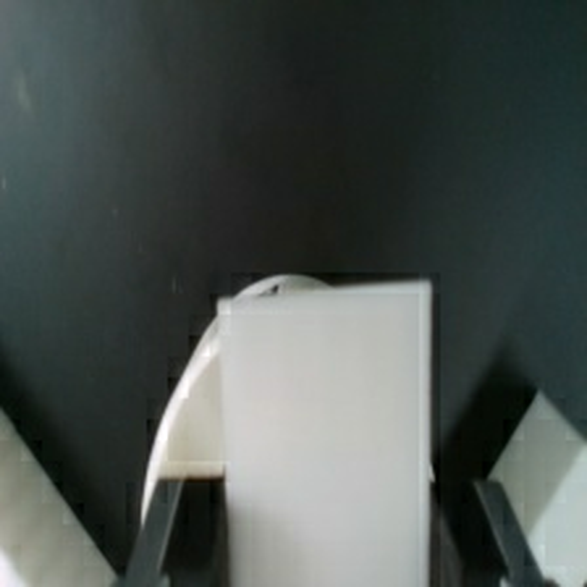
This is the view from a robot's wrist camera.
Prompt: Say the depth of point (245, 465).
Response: 8.1 cm

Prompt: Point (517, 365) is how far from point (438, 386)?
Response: 3.0 cm

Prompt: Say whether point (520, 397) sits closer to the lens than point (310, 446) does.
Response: No

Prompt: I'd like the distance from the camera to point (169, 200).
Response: 16.2 cm

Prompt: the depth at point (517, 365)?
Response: 16.1 cm

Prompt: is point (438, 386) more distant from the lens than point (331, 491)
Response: Yes

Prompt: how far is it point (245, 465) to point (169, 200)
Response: 9.9 cm

